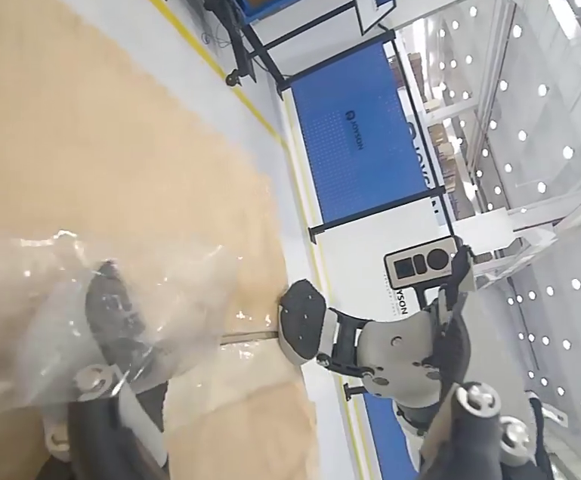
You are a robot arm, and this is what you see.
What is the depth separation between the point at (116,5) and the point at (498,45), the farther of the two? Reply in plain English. Approximately 2.89 metres.
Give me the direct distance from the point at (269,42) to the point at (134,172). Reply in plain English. Looks like 3.39 metres.
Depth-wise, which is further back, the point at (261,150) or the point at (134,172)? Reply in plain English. I think the point at (261,150).
